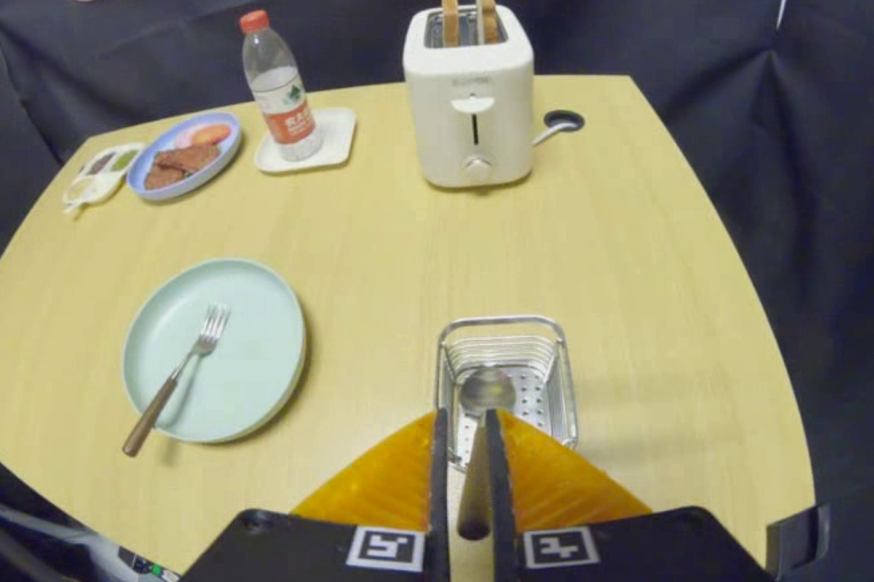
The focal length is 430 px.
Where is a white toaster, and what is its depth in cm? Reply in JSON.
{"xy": [467, 82], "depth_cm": 36.1}
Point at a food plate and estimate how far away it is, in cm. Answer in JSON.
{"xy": [200, 129], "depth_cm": 59.5}
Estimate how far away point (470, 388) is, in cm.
28.4
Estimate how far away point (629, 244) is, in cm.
40.5
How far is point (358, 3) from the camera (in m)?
0.638
